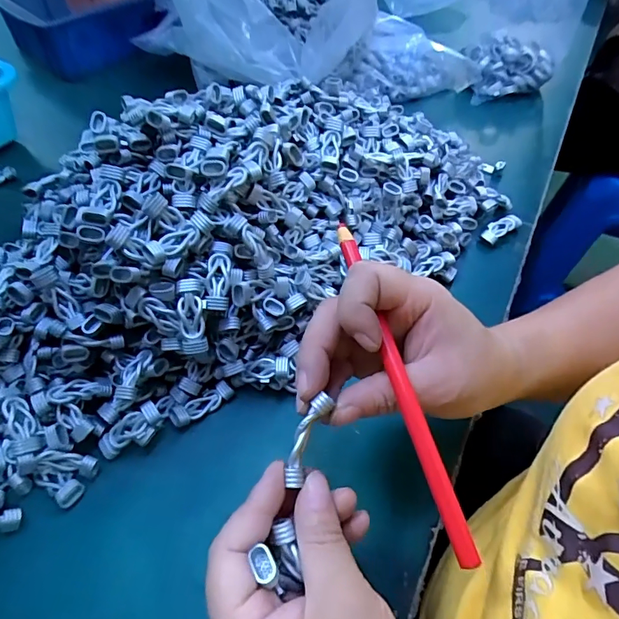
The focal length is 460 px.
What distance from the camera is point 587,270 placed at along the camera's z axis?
1256mm

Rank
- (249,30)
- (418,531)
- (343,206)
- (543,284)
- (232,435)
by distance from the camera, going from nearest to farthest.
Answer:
(418,531), (232,435), (343,206), (249,30), (543,284)

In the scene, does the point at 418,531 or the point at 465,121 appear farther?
the point at 465,121

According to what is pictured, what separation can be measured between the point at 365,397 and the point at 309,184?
0.189 meters

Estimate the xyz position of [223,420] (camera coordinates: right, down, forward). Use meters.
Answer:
(-0.058, 0.075, 0.309)

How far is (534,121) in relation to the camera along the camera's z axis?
53.2 cm

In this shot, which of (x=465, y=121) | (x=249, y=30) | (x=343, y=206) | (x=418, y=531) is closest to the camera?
(x=418, y=531)

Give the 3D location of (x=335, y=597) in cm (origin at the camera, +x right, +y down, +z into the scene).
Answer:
(1.0, 10.8, 17.2)

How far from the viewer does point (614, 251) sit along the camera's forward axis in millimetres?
1247

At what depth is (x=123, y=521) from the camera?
27.2 cm

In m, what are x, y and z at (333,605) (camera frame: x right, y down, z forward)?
(0.009, 0.110, 0.170)

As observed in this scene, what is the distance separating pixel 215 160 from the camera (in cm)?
29.5

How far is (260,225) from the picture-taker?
1.070 feet

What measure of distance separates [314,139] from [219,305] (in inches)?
6.63

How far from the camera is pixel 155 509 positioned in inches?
10.88

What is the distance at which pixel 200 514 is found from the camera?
27.2cm

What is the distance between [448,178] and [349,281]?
9.67 inches

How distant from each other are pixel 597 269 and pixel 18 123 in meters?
1.345

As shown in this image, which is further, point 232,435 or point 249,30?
point 249,30

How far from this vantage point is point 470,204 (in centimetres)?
41.7

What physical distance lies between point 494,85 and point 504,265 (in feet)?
0.863

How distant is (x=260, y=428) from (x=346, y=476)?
6.3cm

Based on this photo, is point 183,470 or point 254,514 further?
point 183,470
